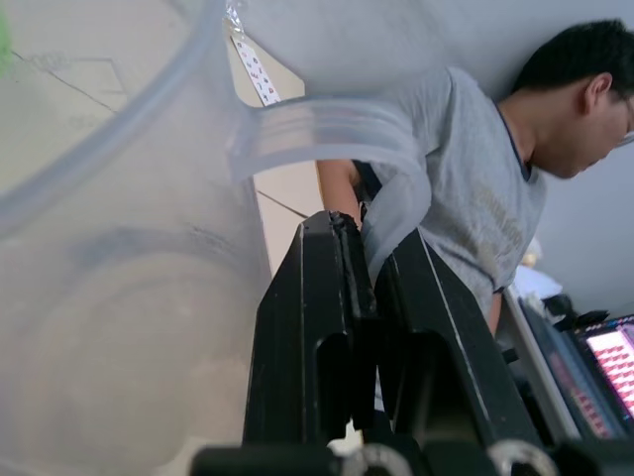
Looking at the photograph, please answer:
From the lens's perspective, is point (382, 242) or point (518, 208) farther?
point (518, 208)

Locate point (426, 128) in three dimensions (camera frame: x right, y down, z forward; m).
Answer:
(0.197, -0.193, 0.701)

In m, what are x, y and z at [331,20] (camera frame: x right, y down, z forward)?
(0.026, -0.399, 0.717)

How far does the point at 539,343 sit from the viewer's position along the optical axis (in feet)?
2.801

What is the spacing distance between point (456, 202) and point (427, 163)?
0.326 feet

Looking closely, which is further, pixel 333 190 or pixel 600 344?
pixel 600 344

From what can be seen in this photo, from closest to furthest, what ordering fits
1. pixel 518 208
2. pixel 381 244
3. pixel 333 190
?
1. pixel 381 244
2. pixel 333 190
3. pixel 518 208

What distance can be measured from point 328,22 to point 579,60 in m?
0.485

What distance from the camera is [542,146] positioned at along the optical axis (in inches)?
32.02

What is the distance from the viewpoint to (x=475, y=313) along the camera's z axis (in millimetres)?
62

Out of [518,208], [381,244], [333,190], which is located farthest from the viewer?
[518,208]

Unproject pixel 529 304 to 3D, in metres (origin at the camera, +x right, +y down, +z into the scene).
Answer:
(0.501, 0.165, 0.912)

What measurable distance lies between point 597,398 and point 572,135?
55.6 centimetres

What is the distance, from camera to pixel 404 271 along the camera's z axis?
0.212 ft

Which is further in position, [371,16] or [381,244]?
[371,16]

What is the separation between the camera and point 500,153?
76.1 cm

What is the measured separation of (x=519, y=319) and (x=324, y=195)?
58.6 cm

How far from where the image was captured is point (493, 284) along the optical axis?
0.799 metres

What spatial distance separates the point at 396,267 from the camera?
2.56 inches

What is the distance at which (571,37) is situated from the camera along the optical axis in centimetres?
74.7

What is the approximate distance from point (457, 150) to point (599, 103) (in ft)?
0.995

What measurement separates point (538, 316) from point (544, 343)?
6.7 cm

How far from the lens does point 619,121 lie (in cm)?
74.5
